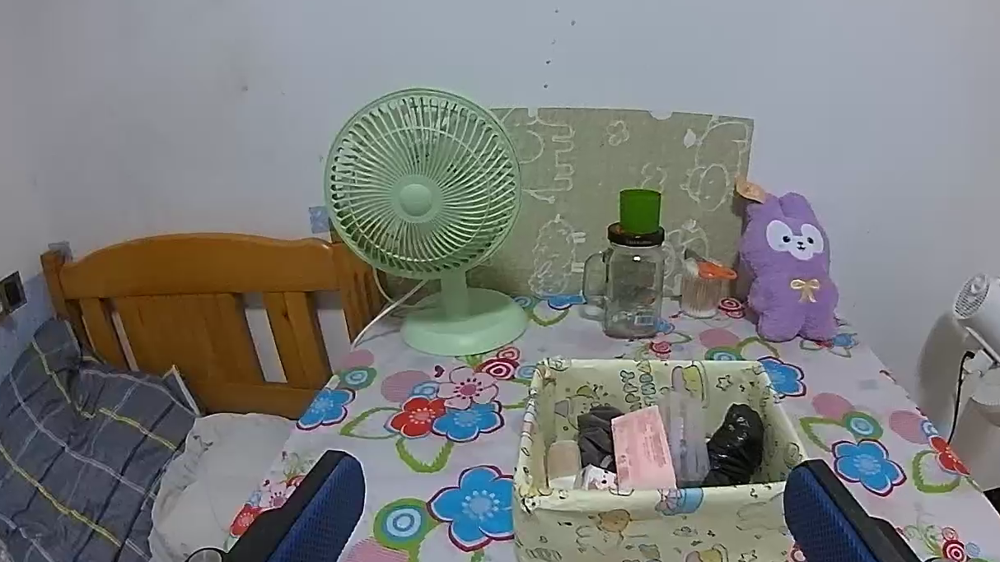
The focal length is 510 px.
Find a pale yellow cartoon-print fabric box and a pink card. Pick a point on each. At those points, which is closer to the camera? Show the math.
Pale yellow cartoon-print fabric box: pixel (719, 528), depth ≈ 29.8 cm
Pink card: pixel (641, 447), depth ≈ 35.3 cm
Depths: 29.8 < 35.3
Answer: pale yellow cartoon-print fabric box
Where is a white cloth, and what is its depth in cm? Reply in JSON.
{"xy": [229, 450], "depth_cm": 55.3}
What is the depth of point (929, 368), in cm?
85.6
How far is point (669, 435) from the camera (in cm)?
36.8
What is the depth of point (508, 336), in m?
0.66
